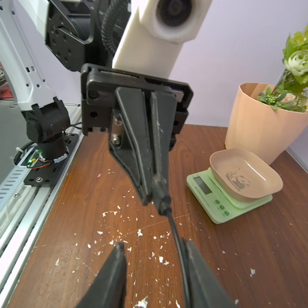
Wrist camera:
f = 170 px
Q: How far apart sideways are the gripper tips and the electronic scale at (x=222, y=197), and in what direction? Use millimetres. Answer in JSON. Positive means right.
A: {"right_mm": 168}
Q: Determine the axial distance between the fingertips and the electronic scale at (x=222, y=197). Use millimetres. Answer in JSON.
A: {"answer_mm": 259}
